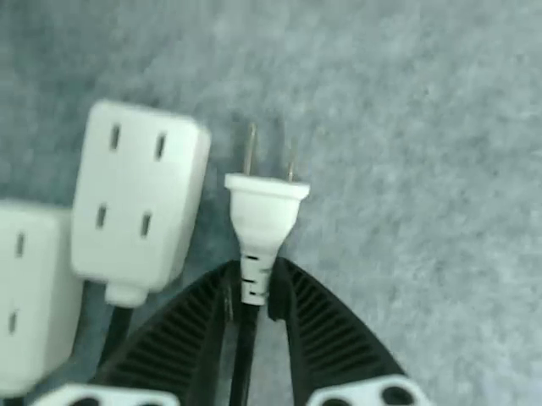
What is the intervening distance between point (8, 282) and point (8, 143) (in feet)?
0.178

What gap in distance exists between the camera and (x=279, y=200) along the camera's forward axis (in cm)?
11.2

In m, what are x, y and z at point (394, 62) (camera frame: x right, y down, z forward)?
(0.039, -0.049, 0.132)

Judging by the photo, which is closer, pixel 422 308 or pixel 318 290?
pixel 318 290

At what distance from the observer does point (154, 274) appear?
4.65 inches

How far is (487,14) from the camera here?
0.130 m

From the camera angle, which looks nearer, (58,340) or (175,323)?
(175,323)

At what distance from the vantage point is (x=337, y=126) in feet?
0.442

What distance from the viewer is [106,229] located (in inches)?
4.60

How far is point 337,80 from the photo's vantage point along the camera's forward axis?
13.3 cm

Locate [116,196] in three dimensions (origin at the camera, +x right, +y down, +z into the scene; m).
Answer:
(-0.050, -0.002, 0.116)

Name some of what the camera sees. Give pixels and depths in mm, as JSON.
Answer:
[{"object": "smooth white two-prong plug", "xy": [264, 207], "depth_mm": 112}, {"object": "boxy white plastic outlet socket", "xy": [140, 204], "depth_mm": 116}]

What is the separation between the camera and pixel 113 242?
11.7 centimetres

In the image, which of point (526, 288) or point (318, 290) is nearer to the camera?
point (318, 290)

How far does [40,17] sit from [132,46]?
0.114 feet

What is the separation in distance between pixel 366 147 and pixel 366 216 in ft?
0.080

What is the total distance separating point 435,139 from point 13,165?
0.152 m

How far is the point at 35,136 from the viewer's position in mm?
138
